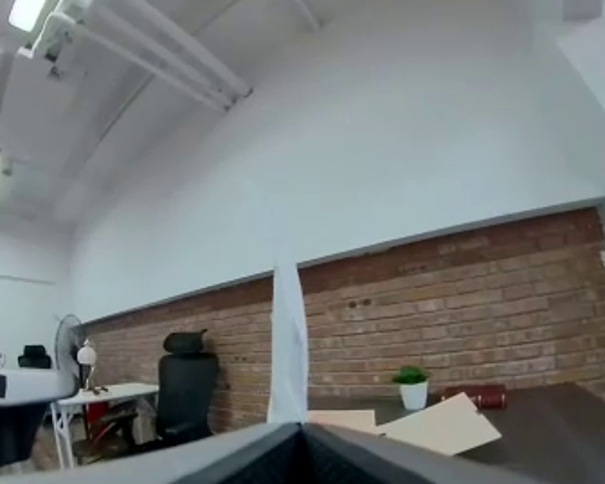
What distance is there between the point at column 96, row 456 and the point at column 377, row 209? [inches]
88in.
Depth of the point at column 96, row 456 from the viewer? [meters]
1.16m.
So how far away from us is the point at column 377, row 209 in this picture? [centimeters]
120cm.
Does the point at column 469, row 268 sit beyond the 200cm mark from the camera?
No.
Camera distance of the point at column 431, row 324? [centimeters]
107cm.
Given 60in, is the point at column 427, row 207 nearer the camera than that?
Yes.
